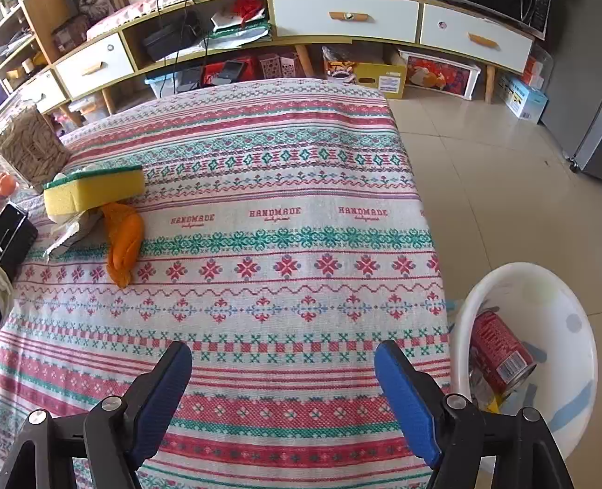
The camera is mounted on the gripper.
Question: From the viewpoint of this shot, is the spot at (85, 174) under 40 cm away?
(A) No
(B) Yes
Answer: B

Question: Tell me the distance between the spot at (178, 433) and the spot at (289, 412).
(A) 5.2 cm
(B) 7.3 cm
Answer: B

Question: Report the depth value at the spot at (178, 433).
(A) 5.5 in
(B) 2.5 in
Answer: A

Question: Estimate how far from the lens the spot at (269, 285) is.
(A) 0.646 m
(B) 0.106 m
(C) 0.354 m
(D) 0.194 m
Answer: D

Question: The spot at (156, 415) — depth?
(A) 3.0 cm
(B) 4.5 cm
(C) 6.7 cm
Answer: C

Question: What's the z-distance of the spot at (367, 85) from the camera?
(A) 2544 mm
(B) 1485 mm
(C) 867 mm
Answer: C

